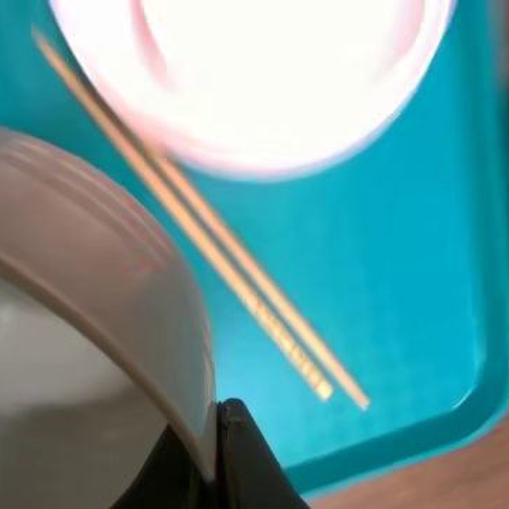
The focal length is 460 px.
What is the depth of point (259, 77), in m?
0.220
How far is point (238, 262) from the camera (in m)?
0.246
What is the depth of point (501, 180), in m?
0.246
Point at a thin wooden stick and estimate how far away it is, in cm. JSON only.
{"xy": [258, 308], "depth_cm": 25.4}
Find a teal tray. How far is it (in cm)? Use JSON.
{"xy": [379, 238], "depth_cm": 25.7}
